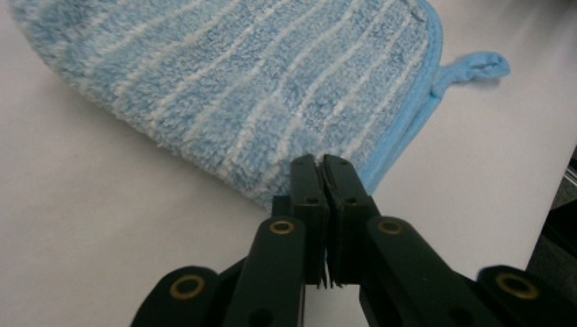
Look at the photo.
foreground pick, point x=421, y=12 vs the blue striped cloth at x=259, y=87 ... the blue striped cloth at x=259, y=87
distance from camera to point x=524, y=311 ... 5.0 cm
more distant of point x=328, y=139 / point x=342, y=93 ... point x=342, y=93
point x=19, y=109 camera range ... 11.7 cm
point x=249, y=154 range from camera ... 9.9 cm
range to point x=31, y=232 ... 10.2 cm
